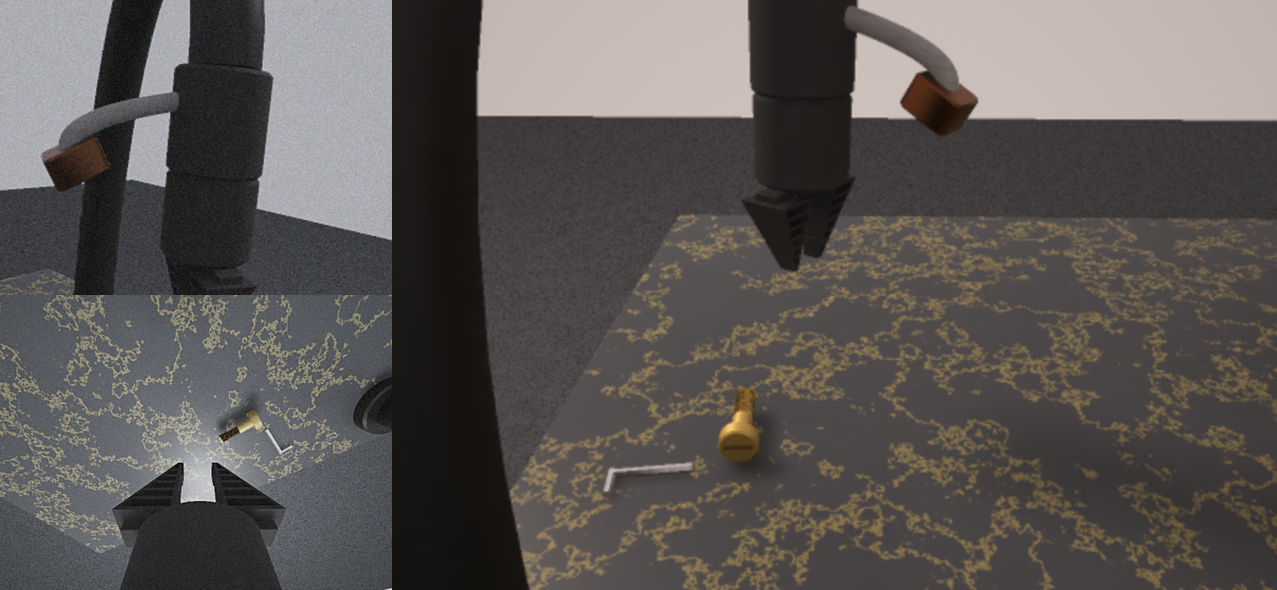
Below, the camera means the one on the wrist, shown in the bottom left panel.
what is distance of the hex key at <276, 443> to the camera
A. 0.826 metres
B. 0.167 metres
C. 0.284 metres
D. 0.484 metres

C.

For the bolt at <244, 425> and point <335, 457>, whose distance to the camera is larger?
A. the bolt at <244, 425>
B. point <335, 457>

B.

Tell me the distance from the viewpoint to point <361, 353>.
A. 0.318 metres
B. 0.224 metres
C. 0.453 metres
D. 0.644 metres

B.

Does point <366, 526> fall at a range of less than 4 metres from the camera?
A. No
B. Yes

B.

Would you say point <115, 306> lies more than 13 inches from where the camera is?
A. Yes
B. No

B.

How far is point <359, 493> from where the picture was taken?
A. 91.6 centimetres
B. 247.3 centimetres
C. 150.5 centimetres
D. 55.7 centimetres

C.

